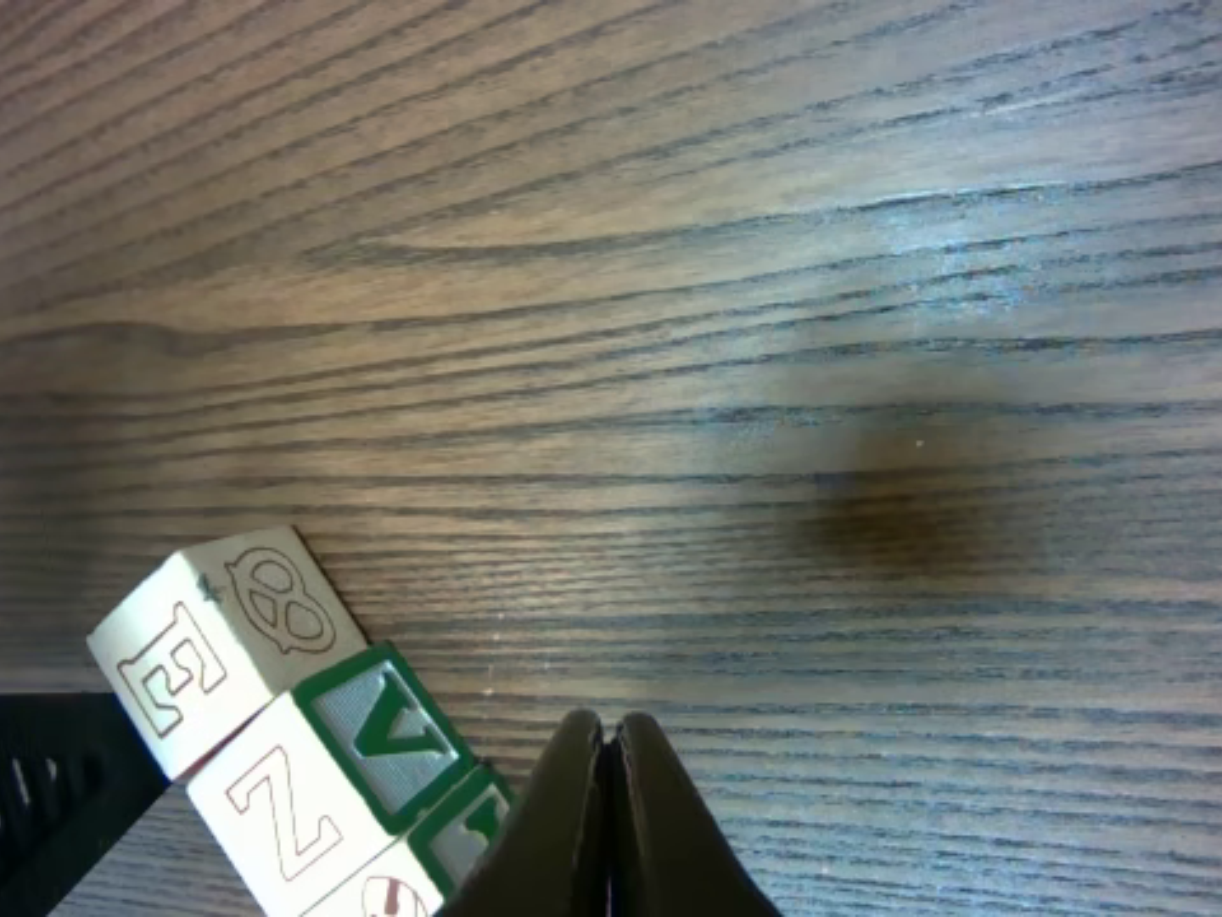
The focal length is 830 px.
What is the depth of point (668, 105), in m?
0.137
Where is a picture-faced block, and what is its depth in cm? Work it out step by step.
Location: (230, 625)
Opposite edges: (165, 560), (266, 704)
Size in pixels = sqrt((266 - 165)**2 + (704 - 560)**2) = 176 px
Physical size ~ 3.0 cm
Depth = focal length * physical size / size in pixels = 830 * 3.0 / 176 = 14.1 cm
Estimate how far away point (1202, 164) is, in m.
0.114
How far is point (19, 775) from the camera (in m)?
0.135
